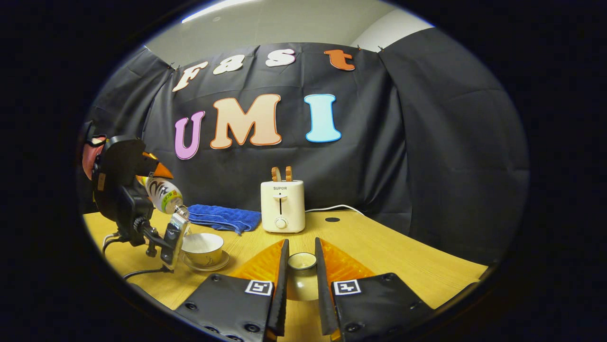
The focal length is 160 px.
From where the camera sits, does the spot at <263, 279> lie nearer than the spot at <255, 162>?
Yes.
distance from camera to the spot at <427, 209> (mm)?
544 mm.
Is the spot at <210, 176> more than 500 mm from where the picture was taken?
Yes.
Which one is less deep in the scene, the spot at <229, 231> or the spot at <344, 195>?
The spot at <229, 231>.
